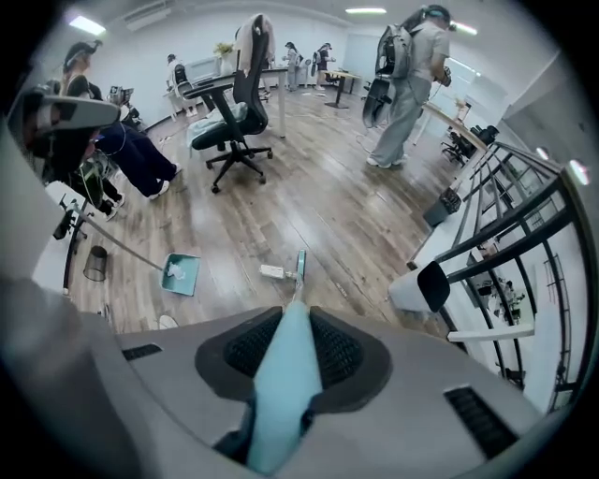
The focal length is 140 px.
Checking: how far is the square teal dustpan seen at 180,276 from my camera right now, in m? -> 0.728 m.
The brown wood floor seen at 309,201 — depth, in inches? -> 40.4 in.
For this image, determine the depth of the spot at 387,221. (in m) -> 0.982 m.
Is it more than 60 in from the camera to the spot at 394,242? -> Nope.
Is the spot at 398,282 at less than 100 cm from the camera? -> Yep.
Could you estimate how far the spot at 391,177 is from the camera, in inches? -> 49.0 in.
